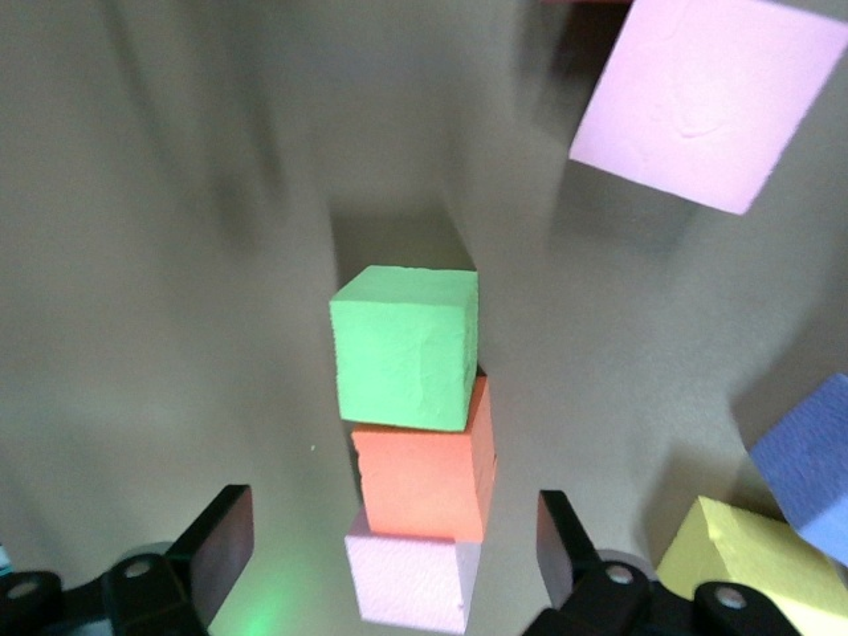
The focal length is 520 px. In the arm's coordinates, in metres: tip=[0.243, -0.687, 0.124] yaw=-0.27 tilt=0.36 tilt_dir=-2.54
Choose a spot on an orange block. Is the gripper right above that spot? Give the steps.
Orange block: at (428, 480)
Where the gripper would land: (442, 407)
Error right in the picture ≈ -0.007 m
Error up in the picture ≈ -0.042 m
Picture right, in the arm's axes = (cos(yaw), sin(yaw)) = (cos(-0.27), sin(-0.27)) = (0.964, -0.267)
Picture up, in the arm's axes = (-sin(yaw), cos(yaw)) = (0.267, 0.964)
Move = error right × picture right + error up × picture up = -0.007 × (0.964, -0.267) + (-0.042) × (0.267, 0.964) = (-0.018, -0.039) m
Goal = tip + move = (0.243, -0.687) + (-0.018, -0.039) = (0.225, -0.726) m
Length of the move = √((-0.018)² + (-0.039)²) = 0.043 m
Lined up (within 0.02 m)? 0.043 ≥ 0.02, so no
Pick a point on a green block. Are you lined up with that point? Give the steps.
Green block: at (404, 323)
Where the gripper would land: (442, 407)
Error right in the picture ≈ -0.016 m
Error up in the picture ≈ 0.038 m
Picture right, in the arm's axes = (cos(yaw), sin(yaw)) = (cos(-0.27), sin(-0.27)) = (0.964, -0.267)
Picture up, in the arm's axes = (-sin(yaw), cos(yaw)) = (0.267, 0.964)
Move = error right × picture right + error up × picture up = -0.016 × (0.964, -0.267) + 0.038 × (0.267, 0.964) = (-0.005, 0.041) m
Goal = tip + move = (0.243, -0.687) + (-0.005, 0.041) = (0.238, -0.646) m
Length of the move = √((-0.005)² + 0.041²) = 0.041 m
Lined up (within 0.02 m)? 0.041 ≥ 0.02, so no
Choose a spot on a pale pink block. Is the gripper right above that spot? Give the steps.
Pale pink block: at (710, 82)
Where the gripper would land: (442, 407)
Error right in the picture ≈ 0.089 m
Error up in the picture ≈ 0.128 m
Picture right, in the arm's axes = (cos(yaw), sin(yaw)) = (cos(-0.27), sin(-0.27)) = (0.964, -0.267)
Picture up, in the arm's axes = (-sin(yaw), cos(yaw)) = (0.267, 0.964)
Move = error right × picture right + error up × picture up = 0.089 × (0.964, -0.267) + 0.128 × (0.267, 0.964) = (0.120, 0.100) m
Goal = tip + move = (0.243, -0.687) + (0.120, 0.100) = (0.363, -0.587) m
Length of the move = √(0.120² + 0.100²) = 0.156 m
Lined up (within 0.02 m)? 0.156 ≥ 0.02, so no
